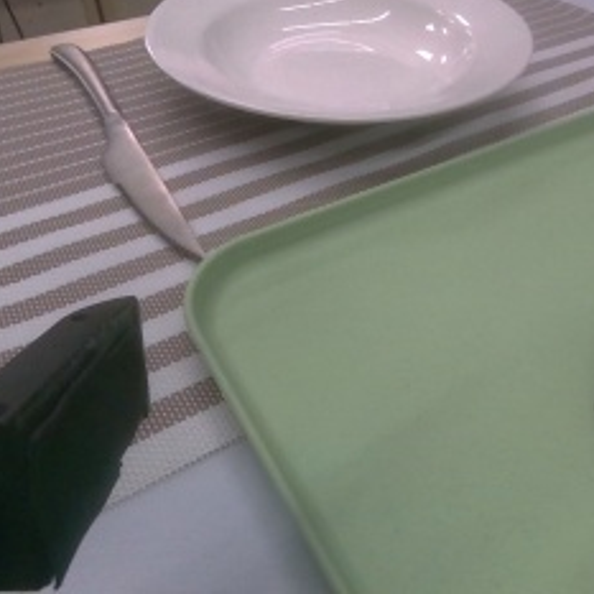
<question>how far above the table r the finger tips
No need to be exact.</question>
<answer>7 centimeters</answer>
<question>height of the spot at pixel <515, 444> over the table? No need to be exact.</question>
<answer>0 centimeters</answer>
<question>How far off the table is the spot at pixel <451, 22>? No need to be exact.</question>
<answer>3 centimeters</answer>
